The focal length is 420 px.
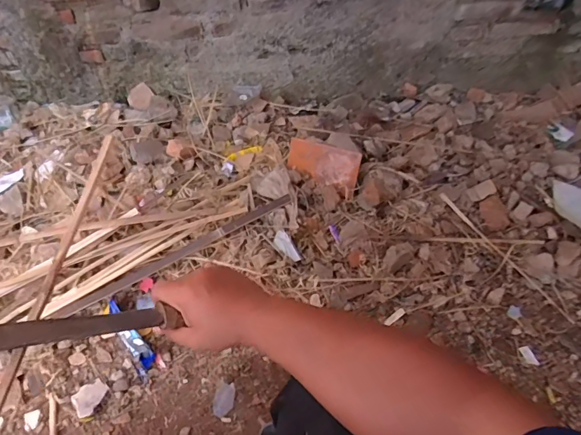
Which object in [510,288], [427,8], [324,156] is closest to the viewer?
[510,288]

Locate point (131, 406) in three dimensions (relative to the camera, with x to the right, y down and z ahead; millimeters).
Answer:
(-324, 386, 851)

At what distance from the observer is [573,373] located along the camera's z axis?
35.39 inches

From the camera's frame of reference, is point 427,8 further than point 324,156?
Yes

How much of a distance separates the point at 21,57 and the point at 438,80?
1.352 m

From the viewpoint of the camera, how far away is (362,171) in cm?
116.0

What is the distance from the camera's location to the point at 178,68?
136.5cm

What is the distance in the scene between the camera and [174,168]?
1.169 meters

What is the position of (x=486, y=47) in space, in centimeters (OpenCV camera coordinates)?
(63.7, -55.5, 141.3)

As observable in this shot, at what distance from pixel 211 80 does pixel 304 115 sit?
331 mm

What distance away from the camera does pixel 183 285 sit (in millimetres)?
453

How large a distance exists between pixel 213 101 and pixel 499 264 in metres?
0.938

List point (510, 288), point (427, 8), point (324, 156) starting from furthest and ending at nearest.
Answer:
point (427, 8)
point (324, 156)
point (510, 288)

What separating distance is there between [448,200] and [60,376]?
101.8 centimetres

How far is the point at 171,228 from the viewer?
1.038 meters

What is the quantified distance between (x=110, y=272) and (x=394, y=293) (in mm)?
669

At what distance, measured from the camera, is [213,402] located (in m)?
0.852

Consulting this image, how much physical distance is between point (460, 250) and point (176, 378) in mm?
736

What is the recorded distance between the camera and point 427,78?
1.446 meters

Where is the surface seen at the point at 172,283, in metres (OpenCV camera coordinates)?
(-0.130, 0.072, 0.462)

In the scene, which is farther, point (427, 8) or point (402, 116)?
point (402, 116)

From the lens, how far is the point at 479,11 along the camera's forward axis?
134.4 centimetres
